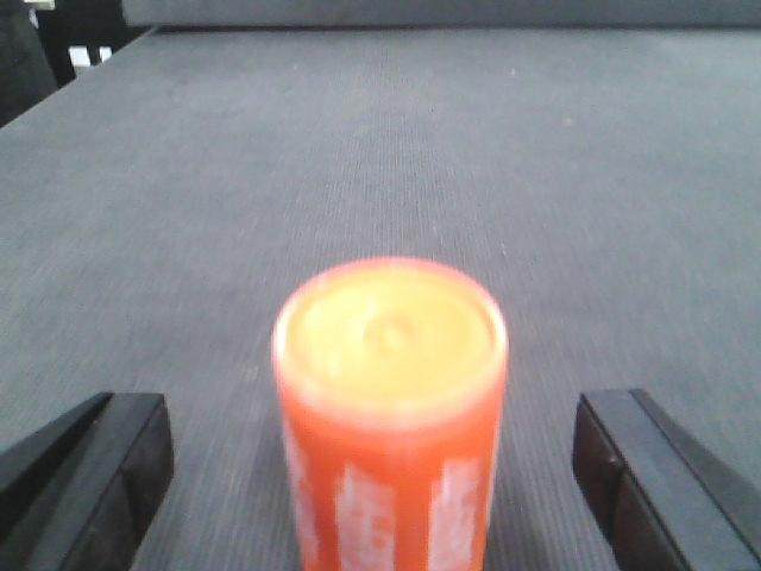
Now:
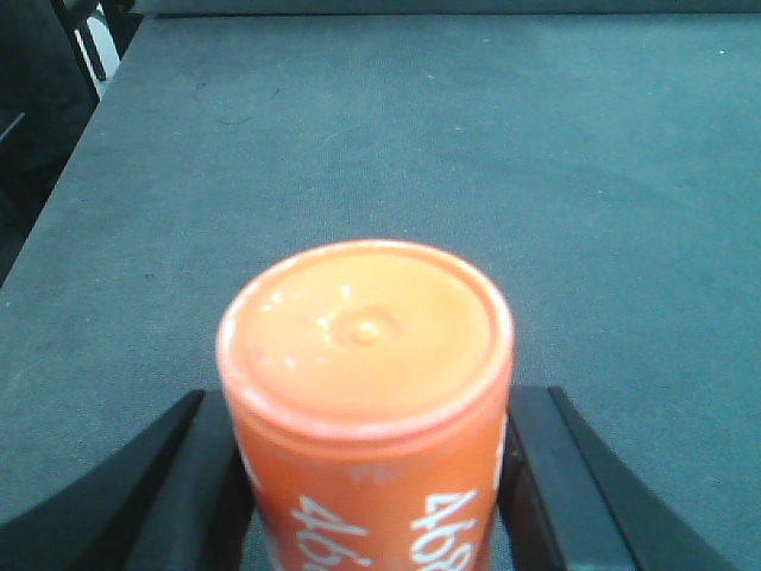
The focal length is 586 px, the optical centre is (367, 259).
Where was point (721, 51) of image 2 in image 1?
out of view
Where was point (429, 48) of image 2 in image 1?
[507, 51]
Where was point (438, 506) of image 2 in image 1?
moved
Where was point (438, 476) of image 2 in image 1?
moved
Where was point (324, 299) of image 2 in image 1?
moved
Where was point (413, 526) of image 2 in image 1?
moved
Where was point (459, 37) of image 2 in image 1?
[546, 43]
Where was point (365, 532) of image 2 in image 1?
moved
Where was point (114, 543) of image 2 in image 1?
on the gripper
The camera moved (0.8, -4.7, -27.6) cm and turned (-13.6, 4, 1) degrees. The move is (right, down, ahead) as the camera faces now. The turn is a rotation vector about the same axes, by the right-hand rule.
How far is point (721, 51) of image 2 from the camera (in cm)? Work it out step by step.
In image 1: out of view, so can't triangulate
Estimated depth ≈ 79.4 cm
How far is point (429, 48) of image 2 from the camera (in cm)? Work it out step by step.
In image 1: (507, 51)
Lens distortion: small
Corrected for the turn = (507, 51) rotated by (13.6, -4, -1) degrees = (474, -121)
Disparity in y = -121 - 48 = -169 px
Pixels from centre = -121 - 259 = -380 px
Depth = (focal length · move down - pixels from centre · move ahead) / disparity = (586 · (-4.7) - (-380) · (-27.6)) / (-169) = (-2754.2 - 10488) / (-169) = -13242.2 / (-169) = 78.4 cm
